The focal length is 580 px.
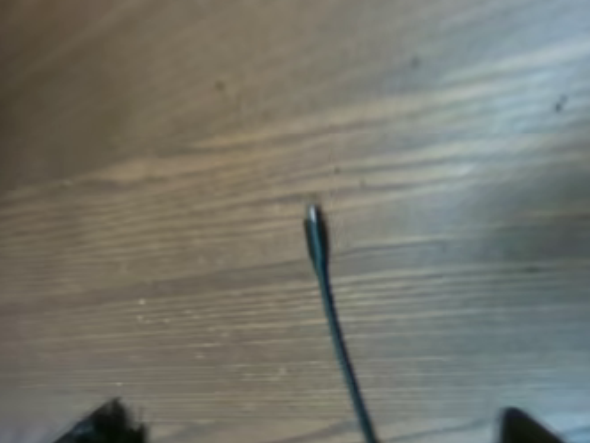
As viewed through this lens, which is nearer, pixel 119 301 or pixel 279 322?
pixel 279 322

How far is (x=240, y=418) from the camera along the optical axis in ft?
1.10

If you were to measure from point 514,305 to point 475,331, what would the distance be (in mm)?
23

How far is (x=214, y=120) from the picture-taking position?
311 millimetres

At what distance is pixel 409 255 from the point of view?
276mm

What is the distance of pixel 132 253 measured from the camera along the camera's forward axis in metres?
0.35

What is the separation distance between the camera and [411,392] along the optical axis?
0.29m

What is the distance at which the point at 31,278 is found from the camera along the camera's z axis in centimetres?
39.2

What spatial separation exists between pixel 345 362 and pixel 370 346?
0.02 metres

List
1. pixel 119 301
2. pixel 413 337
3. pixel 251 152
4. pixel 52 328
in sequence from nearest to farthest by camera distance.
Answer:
pixel 413 337
pixel 251 152
pixel 119 301
pixel 52 328

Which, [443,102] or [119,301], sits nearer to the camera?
[443,102]

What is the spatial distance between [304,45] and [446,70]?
0.07 m

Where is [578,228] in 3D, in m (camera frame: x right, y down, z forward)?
(0.122, 0.003, 0.241)

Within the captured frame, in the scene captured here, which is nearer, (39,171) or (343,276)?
(343,276)

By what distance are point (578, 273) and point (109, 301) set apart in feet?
0.88

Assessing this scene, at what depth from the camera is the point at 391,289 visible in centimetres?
28.3

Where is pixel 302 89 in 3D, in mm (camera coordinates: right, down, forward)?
(4, -65, 287)

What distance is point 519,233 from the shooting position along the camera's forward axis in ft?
0.83

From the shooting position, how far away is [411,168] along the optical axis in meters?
0.27

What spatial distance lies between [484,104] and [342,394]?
0.537ft

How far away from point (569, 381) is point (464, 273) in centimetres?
6.7

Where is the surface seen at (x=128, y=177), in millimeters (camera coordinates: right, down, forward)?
(-96, -26, 342)

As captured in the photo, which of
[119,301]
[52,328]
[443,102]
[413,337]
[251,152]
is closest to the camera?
[443,102]
